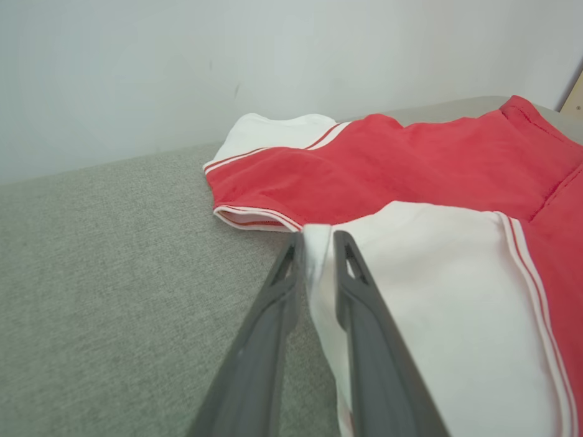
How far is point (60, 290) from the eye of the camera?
15.2 cm

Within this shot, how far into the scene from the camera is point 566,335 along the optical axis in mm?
123

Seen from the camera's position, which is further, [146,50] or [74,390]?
[146,50]

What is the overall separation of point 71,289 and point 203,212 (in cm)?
8.1

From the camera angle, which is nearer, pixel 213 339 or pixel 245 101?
pixel 213 339

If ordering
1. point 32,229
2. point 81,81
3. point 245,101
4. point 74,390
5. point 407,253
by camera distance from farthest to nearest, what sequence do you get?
point 245,101, point 81,81, point 32,229, point 407,253, point 74,390

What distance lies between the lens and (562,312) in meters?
0.130

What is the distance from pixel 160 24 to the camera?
356 millimetres

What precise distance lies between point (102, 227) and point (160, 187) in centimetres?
5.3

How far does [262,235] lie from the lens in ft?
0.609

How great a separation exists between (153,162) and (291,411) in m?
0.232

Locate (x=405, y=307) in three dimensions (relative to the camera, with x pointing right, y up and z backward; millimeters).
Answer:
(50, -39, -130)

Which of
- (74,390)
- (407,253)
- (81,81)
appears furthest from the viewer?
(81,81)

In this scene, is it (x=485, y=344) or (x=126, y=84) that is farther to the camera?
(x=126, y=84)

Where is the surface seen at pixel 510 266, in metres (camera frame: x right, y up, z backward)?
(0.112, -0.025, -0.147)

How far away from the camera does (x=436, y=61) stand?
629 millimetres

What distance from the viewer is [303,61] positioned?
477 millimetres

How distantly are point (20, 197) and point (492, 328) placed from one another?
0.303m

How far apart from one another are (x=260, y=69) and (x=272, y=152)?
272 mm

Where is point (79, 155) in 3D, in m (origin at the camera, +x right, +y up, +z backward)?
(-0.263, 0.078, -0.389)

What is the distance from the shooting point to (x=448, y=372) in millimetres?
114

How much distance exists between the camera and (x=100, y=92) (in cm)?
36.4

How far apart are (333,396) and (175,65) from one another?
41.3 centimetres
